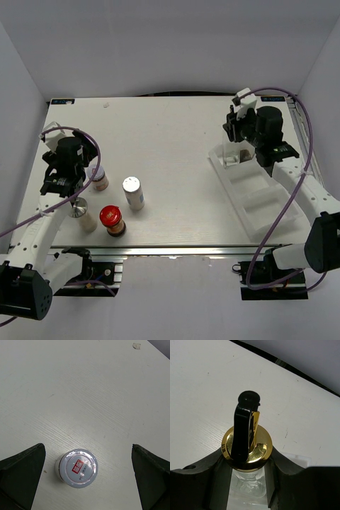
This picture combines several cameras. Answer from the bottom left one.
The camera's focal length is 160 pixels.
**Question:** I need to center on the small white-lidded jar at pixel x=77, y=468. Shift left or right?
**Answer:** left

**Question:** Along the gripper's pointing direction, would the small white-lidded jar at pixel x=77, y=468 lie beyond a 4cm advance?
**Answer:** no

